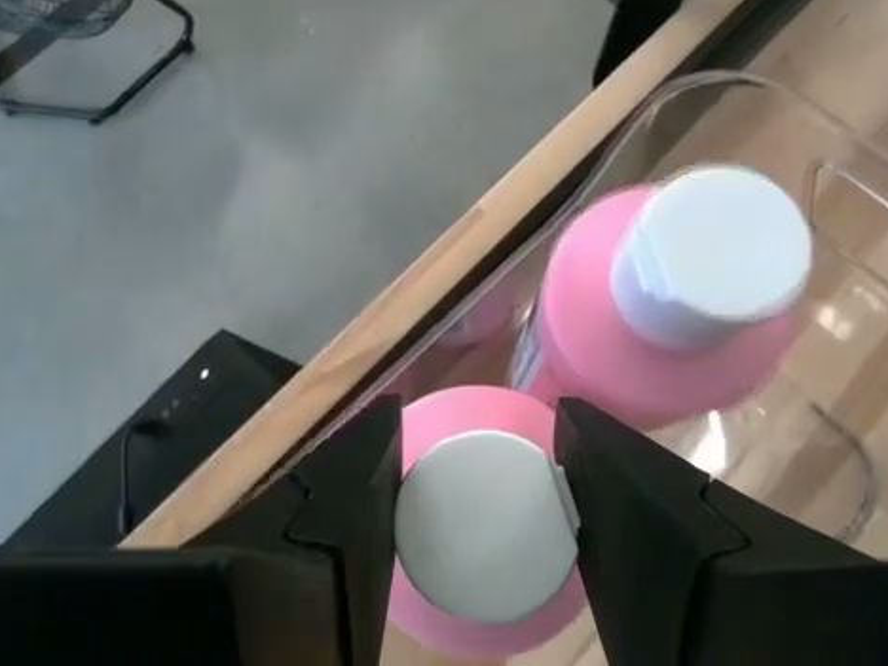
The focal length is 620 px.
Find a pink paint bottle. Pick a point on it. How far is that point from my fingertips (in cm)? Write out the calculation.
Where the fingertips would meet: at (482, 437), depth ≈ 11.0 cm
Pink paint bottle: at (659, 333), depth ≈ 10.8 cm
Ahead = object depth − fingertip depth = 10.8 − 11.0 = -0.2 cm
Right of the fingertips ≈ 3.1 cm
Down from the fingertips ≈ -1.8 cm
Total distance = √(ahead² + right² + down²) = √((-0.2)² + 3.1² + (-1.8)²) = 3.6 cm
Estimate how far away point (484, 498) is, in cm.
8.9
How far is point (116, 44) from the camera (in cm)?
132.8
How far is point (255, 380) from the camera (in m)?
0.623
